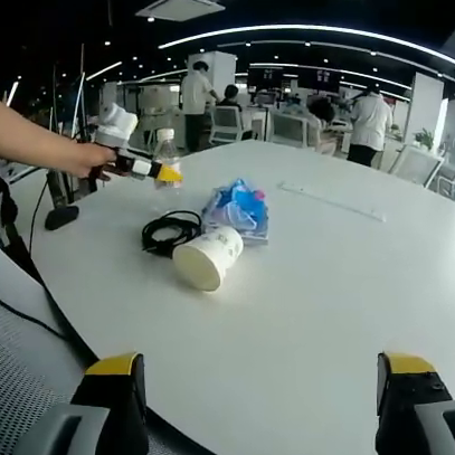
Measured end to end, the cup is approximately 10 cm.
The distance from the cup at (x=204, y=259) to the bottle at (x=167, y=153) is 24 cm.
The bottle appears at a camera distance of 38 cm.
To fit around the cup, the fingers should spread 6 cm.
